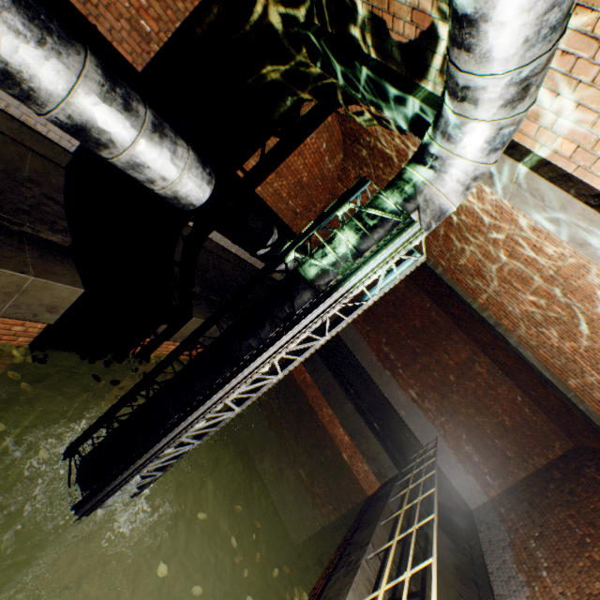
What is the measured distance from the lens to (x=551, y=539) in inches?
247

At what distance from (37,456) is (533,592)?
8195 mm

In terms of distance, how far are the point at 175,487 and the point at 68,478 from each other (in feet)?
20.9

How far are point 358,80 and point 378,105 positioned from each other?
381 mm

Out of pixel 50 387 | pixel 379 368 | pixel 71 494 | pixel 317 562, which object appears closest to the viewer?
pixel 71 494

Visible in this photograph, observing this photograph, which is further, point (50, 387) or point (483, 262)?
point (483, 262)

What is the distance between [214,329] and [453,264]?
5441mm

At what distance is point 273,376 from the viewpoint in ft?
10.6

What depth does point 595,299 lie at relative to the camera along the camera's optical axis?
3748 mm

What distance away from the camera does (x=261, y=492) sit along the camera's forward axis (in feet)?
33.9

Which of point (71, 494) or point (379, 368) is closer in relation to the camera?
point (71, 494)

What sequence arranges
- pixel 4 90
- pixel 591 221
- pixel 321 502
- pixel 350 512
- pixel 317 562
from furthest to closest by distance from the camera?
pixel 321 502 → pixel 350 512 → pixel 317 562 → pixel 591 221 → pixel 4 90

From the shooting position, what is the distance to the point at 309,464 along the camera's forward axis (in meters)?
10.1

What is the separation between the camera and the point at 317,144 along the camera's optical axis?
712cm

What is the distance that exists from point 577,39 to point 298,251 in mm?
4104

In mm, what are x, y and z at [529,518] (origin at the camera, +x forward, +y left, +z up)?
(7410, -5662, -5407)

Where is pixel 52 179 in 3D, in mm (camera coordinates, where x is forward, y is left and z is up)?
(4402, 3625, 1768)

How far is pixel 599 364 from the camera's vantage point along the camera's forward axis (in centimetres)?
478

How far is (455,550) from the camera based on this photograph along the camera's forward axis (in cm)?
719

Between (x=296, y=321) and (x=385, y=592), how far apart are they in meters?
4.73

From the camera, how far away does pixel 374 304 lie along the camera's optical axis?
1274 centimetres

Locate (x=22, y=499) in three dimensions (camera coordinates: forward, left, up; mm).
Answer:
(3600, 3335, -2390)

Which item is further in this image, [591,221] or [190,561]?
[190,561]
